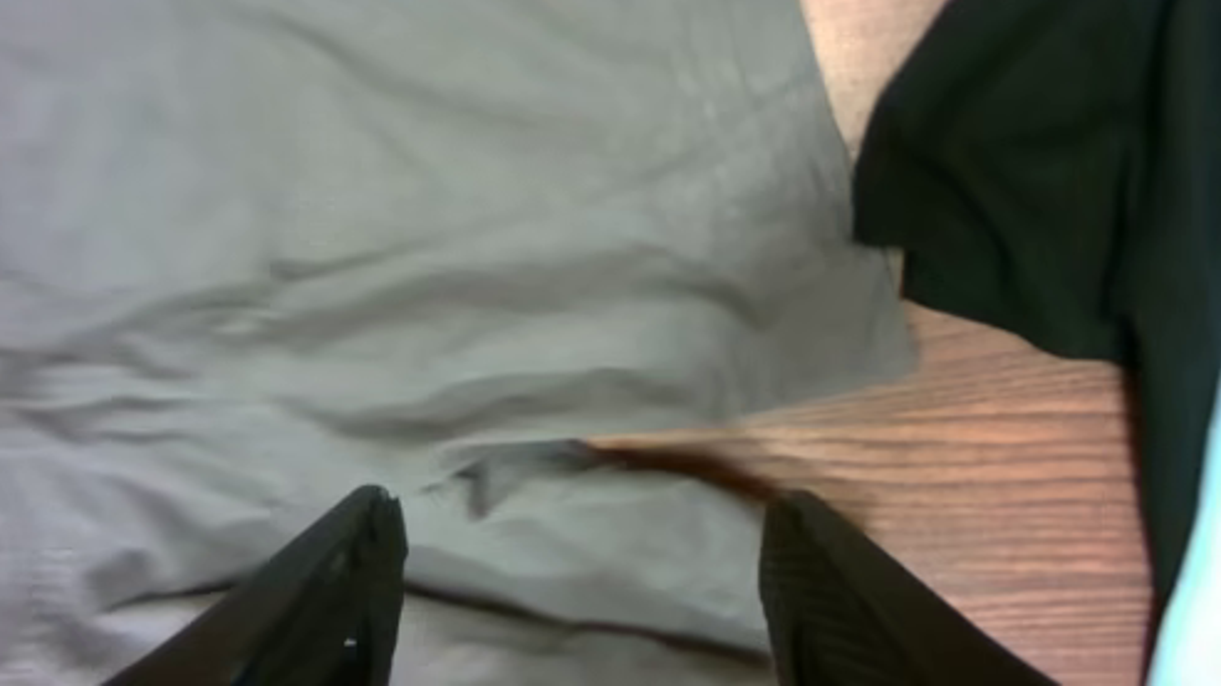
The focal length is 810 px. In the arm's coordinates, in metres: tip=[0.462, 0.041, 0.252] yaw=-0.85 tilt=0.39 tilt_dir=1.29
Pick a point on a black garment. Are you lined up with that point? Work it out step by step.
Black garment: pixel (1063, 164)
Where the gripper would land: (715, 260)
Offset right in the image: about 0.127 m
Offset up in the image: about 0.042 m
Image right, in the arm's axes = (cos(yaw), sin(yaw)) = (cos(-0.85), sin(-0.85)) = (0.660, -0.751)
Image up, in the arm's axes = (-sin(yaw), cos(yaw)) = (0.751, 0.660)
Move = offset right * image right + offset up * image up = 0.127 * (0.660, -0.751) + 0.042 * (0.751, 0.660) = (0.115, -0.068) m
Goal = tip + move = (0.462, 0.041) + (0.115, -0.068) = (0.577, -0.027) m
Length of the move = sqrt(0.115^2 + (-0.068)^2) = 0.134 m
Lined up (within 0.02 m)? 0.134 >= 0.02, so no
